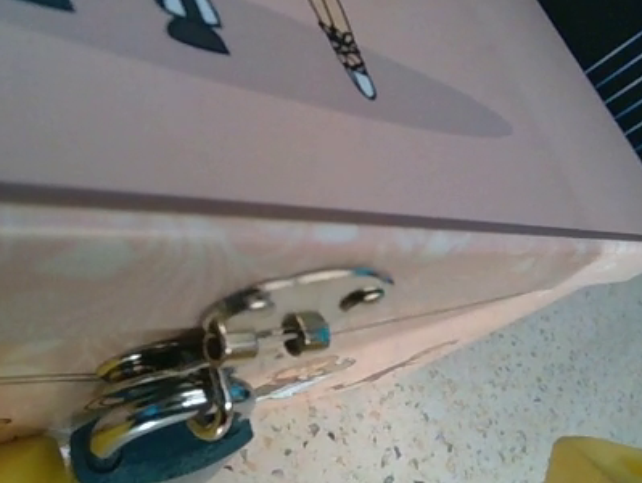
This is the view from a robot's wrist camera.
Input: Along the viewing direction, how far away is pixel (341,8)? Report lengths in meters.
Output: 0.095 m
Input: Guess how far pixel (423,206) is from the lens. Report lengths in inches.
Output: 3.0 in
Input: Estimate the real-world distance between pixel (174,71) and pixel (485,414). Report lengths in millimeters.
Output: 180 mm
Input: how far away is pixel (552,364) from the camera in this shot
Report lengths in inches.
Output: 10.3 in
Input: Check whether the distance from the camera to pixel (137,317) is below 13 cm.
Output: yes
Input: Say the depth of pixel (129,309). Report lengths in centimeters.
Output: 6.0 cm
